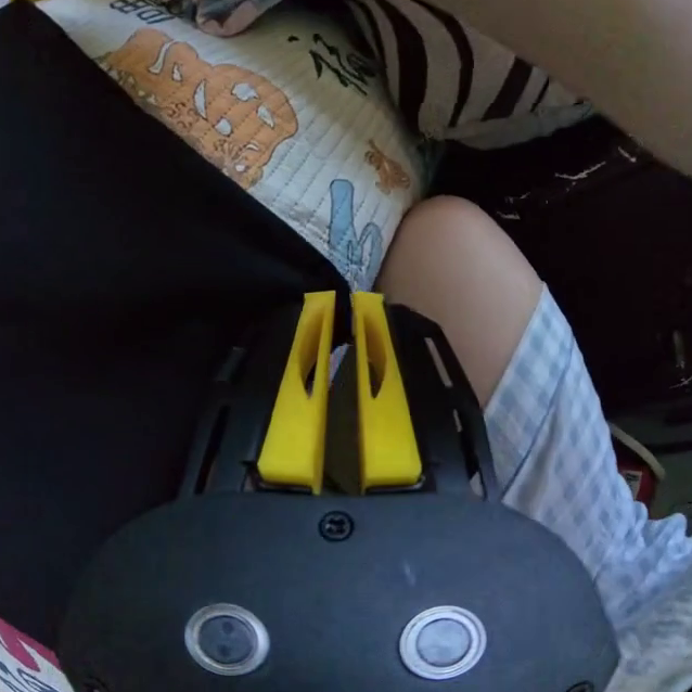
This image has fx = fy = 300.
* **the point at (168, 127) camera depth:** 139 mm
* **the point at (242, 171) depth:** 161 mm
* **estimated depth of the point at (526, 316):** 166 mm
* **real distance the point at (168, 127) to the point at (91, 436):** 180 mm
